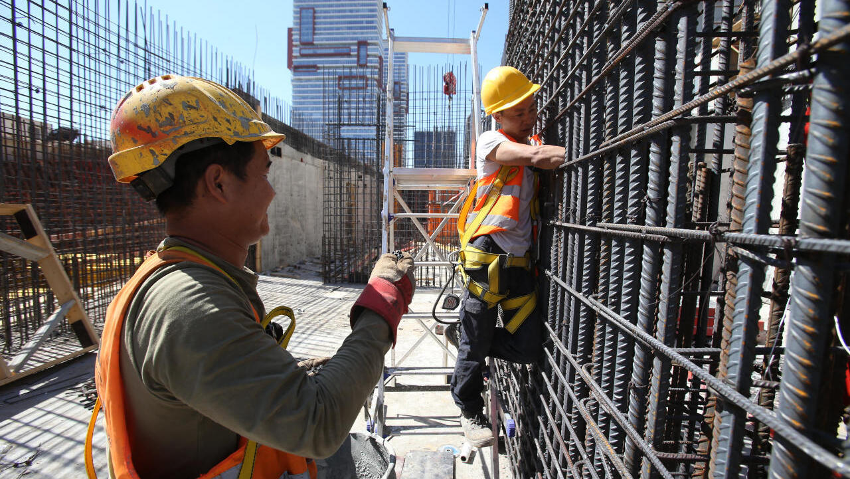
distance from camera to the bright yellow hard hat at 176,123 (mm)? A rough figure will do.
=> 914 millimetres.
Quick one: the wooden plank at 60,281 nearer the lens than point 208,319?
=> No.
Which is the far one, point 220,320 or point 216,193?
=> Point 216,193.
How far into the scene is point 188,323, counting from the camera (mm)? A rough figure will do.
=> 774 millimetres.
